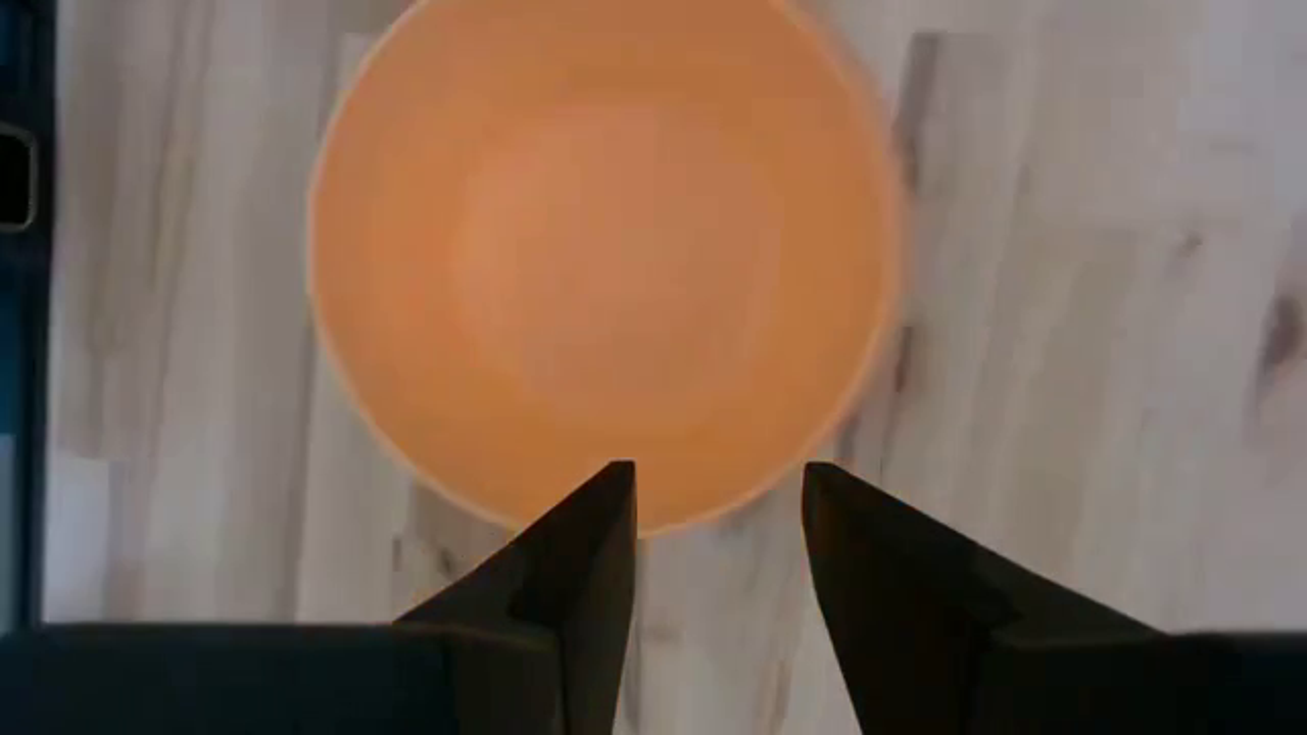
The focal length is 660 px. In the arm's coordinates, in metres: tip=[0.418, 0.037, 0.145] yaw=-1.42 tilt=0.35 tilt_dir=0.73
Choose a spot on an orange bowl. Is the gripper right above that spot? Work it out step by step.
Orange bowl: pixel (603, 266)
Going straight down, the gripper lands at: (758, 401)
Gap right in the picture ≈ -0.060 m
Gap up in the picture ≈ 0.050 m
Picture right, in the arm's axes = (cos(yaw), sin(yaw)) = (cos(-1.42), sin(-1.42)) = (0.150, -0.989)
Picture up, in the arm's axes = (-sin(yaw), cos(yaw)) = (0.989, 0.150)
Move = gap right × picture right + gap up × picture up = -0.060 × (0.150, -0.989) + 0.050 × (0.989, 0.150) = (0.040, 0.067) m
New position = tip + move = (0.418, 0.037) + (0.040, 0.067) = (0.458, 0.104) m
Distance to move = √(0.040² + 0.067²) = 0.078 m
Lined up (within 0.02 m)? 0.078 ≥ 0.02, so no
